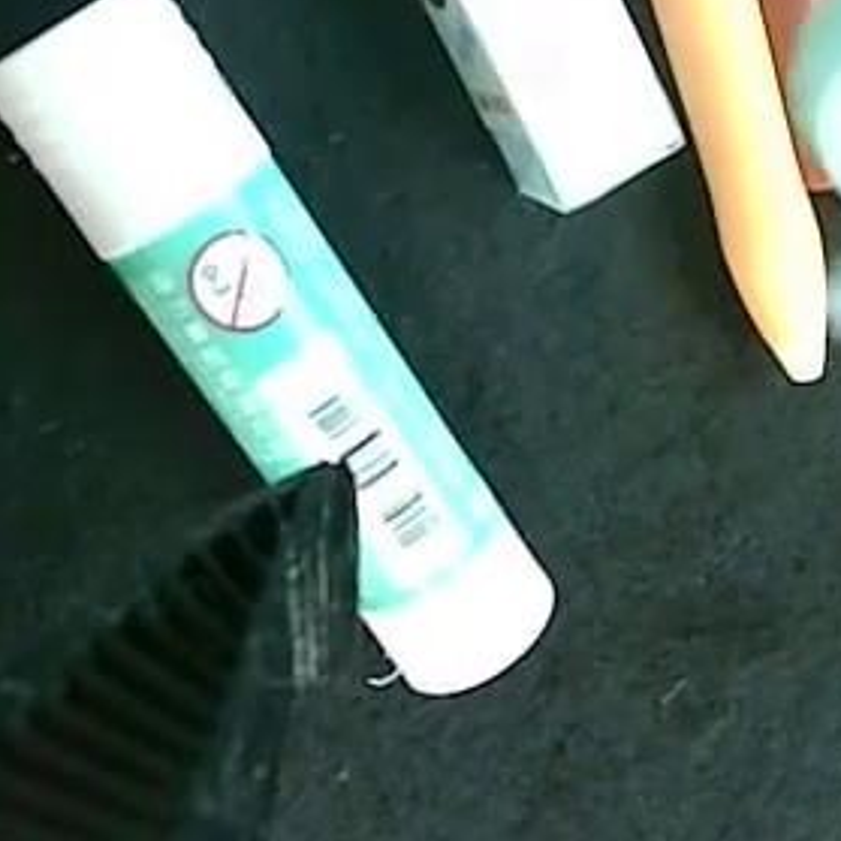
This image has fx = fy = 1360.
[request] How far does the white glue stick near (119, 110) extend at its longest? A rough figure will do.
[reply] 0.09 m
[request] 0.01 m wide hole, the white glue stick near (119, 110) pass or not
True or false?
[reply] false
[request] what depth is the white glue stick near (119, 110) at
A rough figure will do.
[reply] 0.14 m
